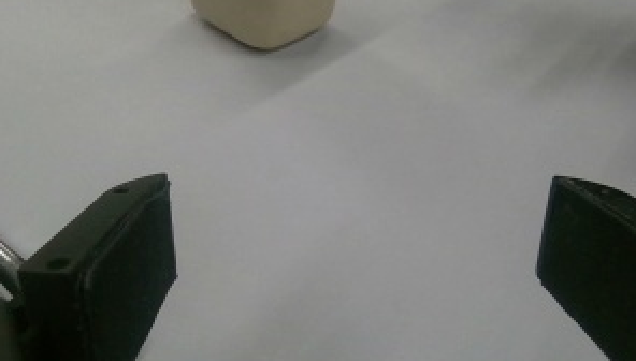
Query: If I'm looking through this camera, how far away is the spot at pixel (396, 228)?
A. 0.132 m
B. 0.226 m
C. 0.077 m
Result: B. 0.226 m
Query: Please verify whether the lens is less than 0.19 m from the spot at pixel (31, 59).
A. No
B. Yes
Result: A. No
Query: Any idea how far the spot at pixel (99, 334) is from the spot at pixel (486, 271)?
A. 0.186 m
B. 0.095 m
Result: A. 0.186 m
